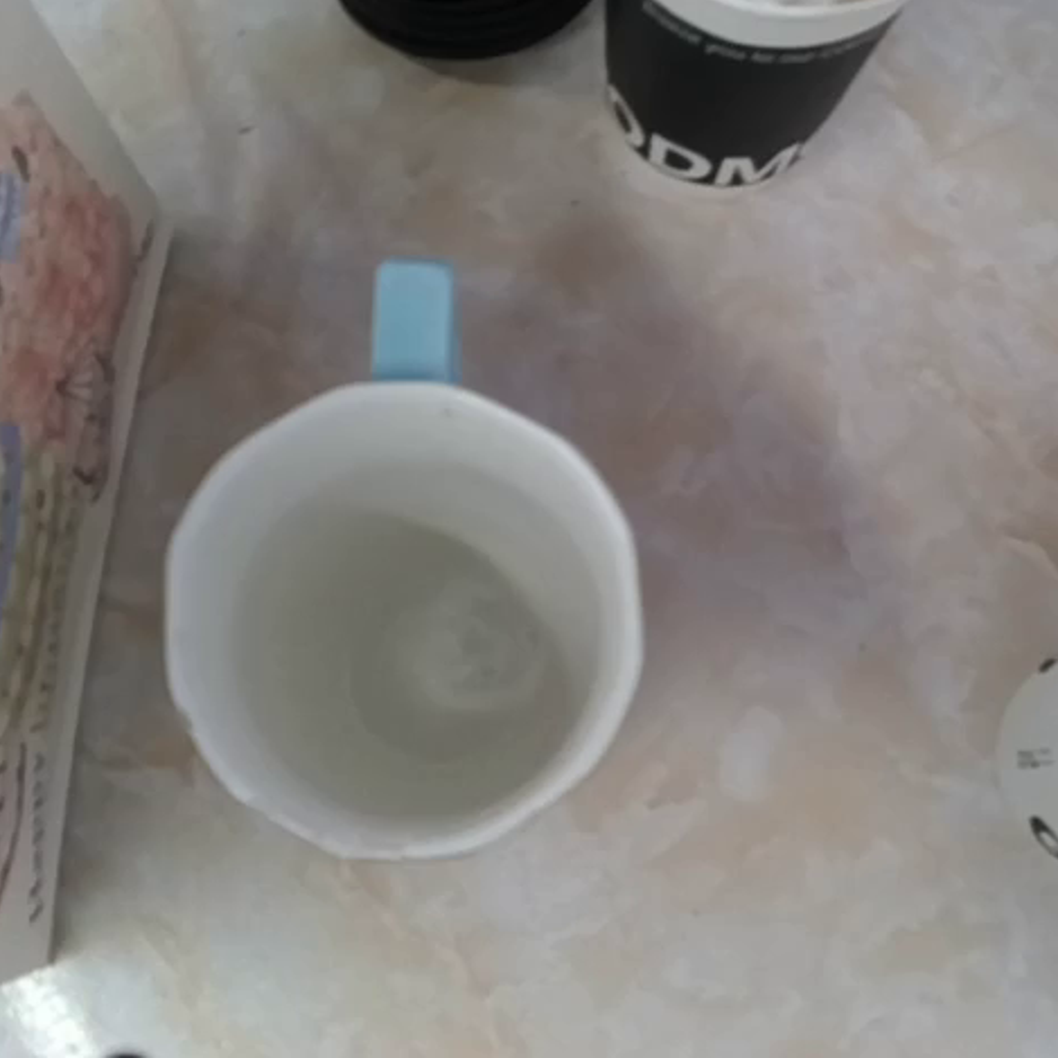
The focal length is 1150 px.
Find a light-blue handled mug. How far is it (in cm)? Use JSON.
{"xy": [404, 630], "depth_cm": 28.7}
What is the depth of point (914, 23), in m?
0.37
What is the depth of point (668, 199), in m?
0.34
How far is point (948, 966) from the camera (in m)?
0.30
